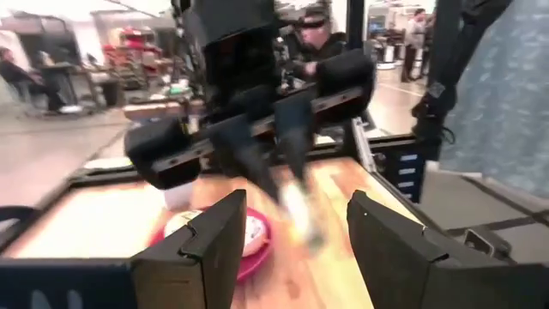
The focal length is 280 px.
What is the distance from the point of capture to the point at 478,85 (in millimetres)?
2137

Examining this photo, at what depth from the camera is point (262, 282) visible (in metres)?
0.392

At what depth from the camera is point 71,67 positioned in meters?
4.339

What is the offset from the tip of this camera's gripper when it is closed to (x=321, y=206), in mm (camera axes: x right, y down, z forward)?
(81, 81, 456)

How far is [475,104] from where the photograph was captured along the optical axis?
7.162 feet

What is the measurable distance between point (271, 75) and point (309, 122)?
0.155 ft

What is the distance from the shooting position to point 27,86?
425.6 centimetres

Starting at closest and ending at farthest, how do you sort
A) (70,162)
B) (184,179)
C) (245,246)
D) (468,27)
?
(184,179), (245,246), (468,27), (70,162)

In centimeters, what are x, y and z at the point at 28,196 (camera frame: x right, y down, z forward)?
(-232.9, 37.5, 258.2)

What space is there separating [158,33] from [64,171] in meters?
2.666

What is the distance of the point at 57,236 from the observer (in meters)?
0.517

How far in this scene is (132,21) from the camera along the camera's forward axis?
438.5 centimetres

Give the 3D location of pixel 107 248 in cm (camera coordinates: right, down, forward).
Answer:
(-29.3, 15.9, 47.8)

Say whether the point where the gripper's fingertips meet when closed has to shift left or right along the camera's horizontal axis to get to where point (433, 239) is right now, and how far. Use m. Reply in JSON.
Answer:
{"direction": "right", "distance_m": 0.029}

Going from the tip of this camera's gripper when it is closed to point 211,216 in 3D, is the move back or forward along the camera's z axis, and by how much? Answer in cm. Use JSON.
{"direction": "back", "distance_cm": 3.1}

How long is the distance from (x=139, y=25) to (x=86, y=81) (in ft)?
4.154

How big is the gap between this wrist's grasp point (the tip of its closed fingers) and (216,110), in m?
0.122

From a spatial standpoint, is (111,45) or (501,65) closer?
(501,65)

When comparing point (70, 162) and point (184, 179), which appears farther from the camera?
point (70, 162)

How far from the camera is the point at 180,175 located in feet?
0.735

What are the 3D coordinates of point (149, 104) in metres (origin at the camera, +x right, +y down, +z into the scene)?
(-0.806, -0.335, 1.758)

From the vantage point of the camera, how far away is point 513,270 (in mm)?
41

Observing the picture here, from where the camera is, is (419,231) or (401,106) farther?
(401,106)

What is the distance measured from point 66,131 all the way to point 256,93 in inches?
215.23

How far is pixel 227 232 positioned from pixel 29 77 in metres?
5.750

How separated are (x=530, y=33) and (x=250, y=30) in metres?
2.433

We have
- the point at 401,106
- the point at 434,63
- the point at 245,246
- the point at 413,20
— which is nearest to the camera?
the point at 245,246
